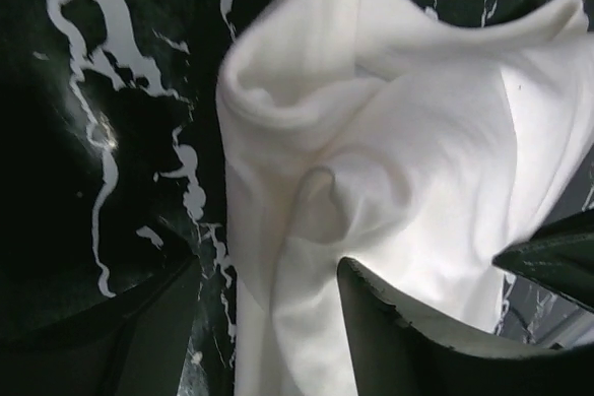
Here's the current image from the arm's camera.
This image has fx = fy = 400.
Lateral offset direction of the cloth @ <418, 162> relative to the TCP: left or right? right
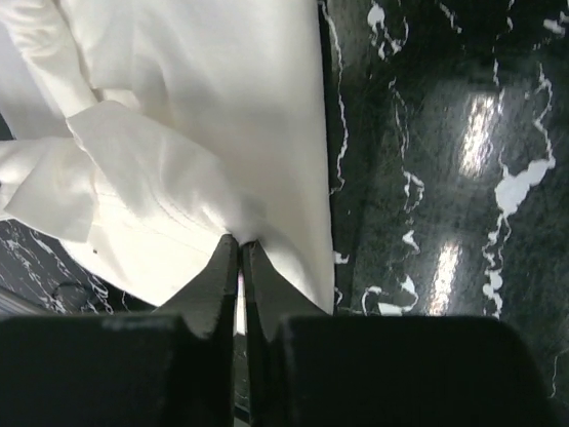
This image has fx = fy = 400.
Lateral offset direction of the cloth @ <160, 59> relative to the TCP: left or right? left
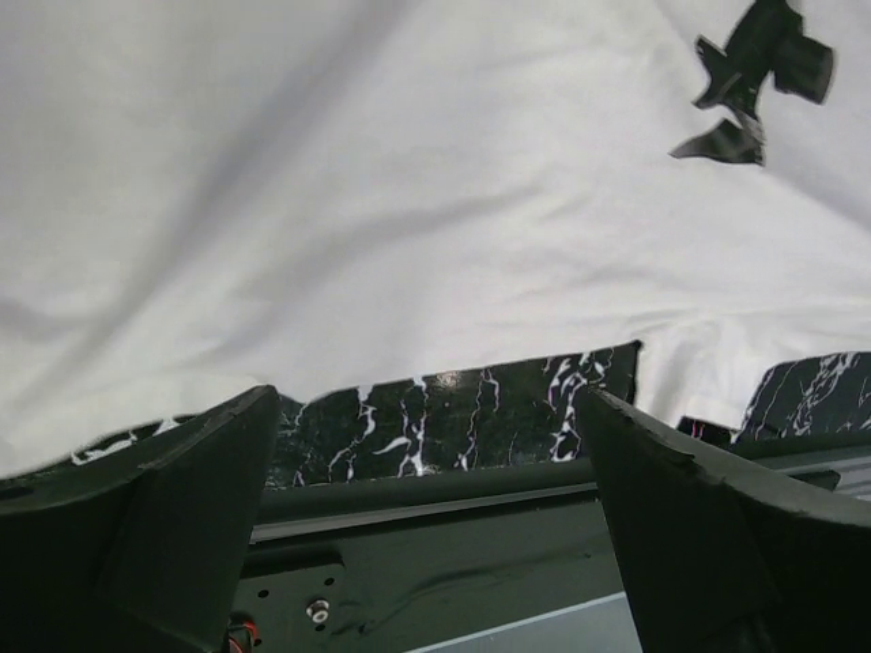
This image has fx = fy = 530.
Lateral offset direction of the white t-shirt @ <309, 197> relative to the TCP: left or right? left
